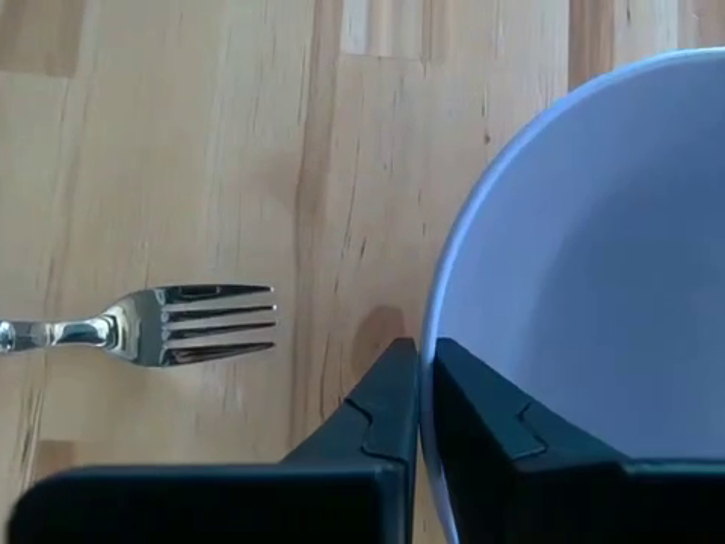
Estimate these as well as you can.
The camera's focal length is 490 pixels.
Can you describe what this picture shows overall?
A view from above shows a wooden surface with light and darker grain. A shiny piece of metal cutlery lies on the left, and a large, smooth, pale bluish vessel fills much of the right. Dark gripper fingers reach up from the bottom edge, on either side of the vessel's rim.
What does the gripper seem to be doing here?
Grasping a bowl by its rim
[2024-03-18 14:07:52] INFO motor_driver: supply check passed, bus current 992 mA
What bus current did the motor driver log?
The logged bus current was 992 mA.
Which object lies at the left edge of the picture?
A metal fork
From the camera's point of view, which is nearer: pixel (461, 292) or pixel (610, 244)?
pixel (461, 292)
